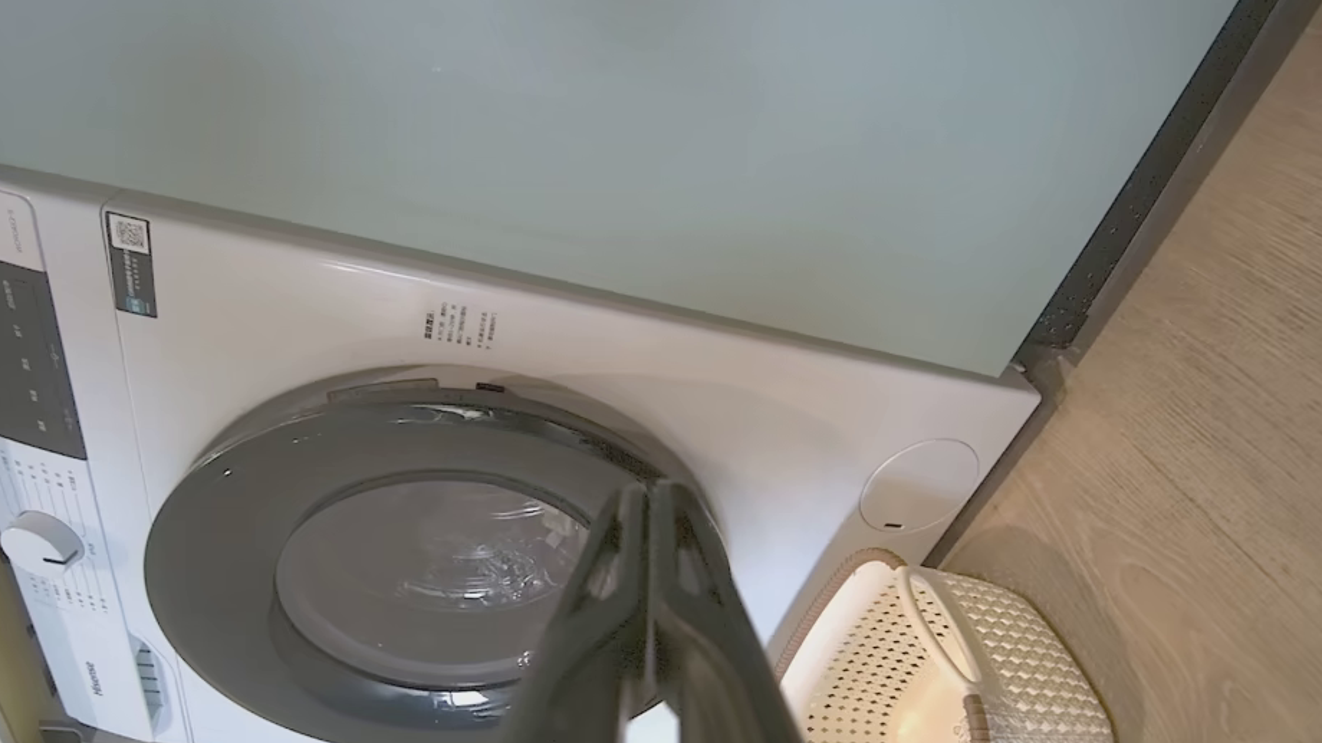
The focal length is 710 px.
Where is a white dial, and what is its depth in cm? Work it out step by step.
Location: (42, 542)
Opposite edges: (14, 519), (65, 569)
Size in the image = √((65 - 14)² + (569 - 519)²) = 71 px
True size ≈ 5.4 cm
Distance from the camera = focal length × true size / size in the image = 710 × 5.4 / 71 = 54.0 cm
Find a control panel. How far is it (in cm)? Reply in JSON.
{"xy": [7, 345], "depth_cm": 44.2}
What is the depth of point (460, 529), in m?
0.612
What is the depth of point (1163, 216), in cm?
53.4
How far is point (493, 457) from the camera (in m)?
0.513
